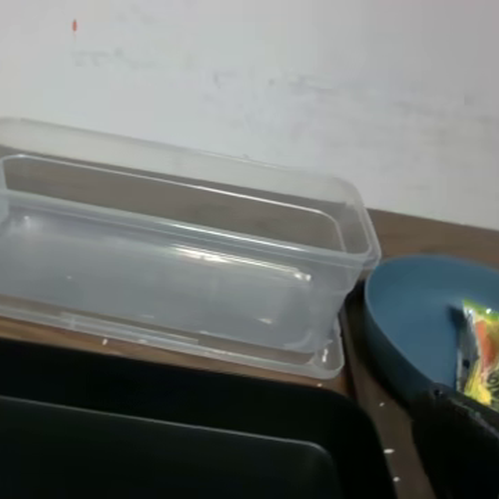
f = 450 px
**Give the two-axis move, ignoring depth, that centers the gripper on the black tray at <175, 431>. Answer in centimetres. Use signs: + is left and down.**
[1.5, 14.6]

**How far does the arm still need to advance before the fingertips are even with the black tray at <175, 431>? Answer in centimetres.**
12.5

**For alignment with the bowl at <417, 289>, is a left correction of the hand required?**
No

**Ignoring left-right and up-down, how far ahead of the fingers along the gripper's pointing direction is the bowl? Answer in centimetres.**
28.0

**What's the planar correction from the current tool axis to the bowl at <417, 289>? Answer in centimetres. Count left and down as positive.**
[-19.7, 13.9]

